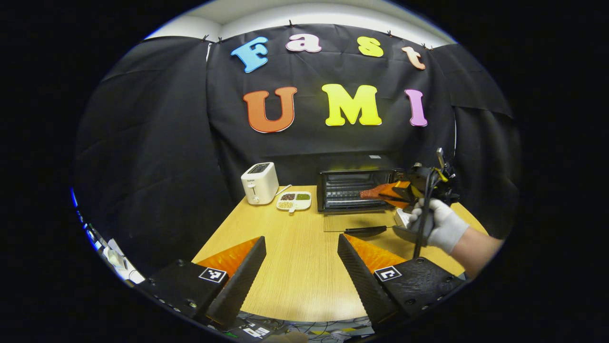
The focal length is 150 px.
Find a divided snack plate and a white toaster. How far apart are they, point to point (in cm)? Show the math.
Divided snack plate: at (295, 200), depth ≈ 68.0 cm
White toaster: at (259, 179), depth ≈ 63.5 cm
Difference across the image ≈ 19.0 cm
Depth difference = 68.0 - 63.5 = 4.5 cm
Straight-line distance = √(difference across the image² + depth difference²) = √(19.0² + 4.5²) = 19.5 cm
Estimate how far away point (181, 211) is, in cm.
61.0
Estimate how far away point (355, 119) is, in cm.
77.2
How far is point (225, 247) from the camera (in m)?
0.43
